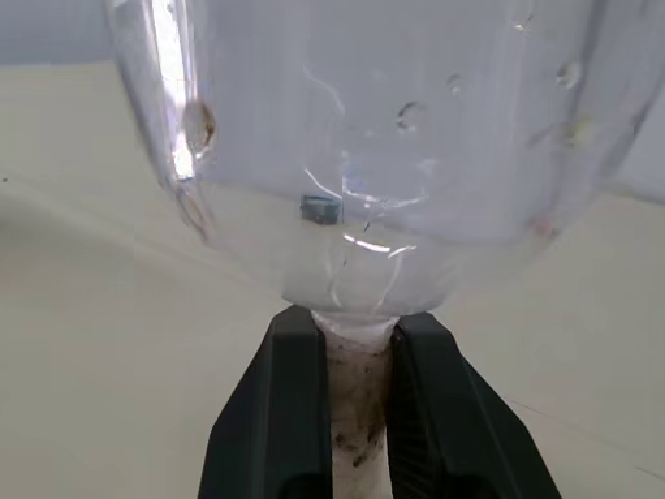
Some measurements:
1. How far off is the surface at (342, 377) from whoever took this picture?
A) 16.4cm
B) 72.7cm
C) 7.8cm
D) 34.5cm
C
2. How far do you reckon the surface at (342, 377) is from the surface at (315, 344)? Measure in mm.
8mm
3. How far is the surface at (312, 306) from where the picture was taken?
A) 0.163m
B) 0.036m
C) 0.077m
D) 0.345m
C
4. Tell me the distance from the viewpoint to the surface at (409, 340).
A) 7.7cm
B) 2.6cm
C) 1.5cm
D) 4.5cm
A
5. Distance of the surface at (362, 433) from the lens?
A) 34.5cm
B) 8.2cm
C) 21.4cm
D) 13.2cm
B
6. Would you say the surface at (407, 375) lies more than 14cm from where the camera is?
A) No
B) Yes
A
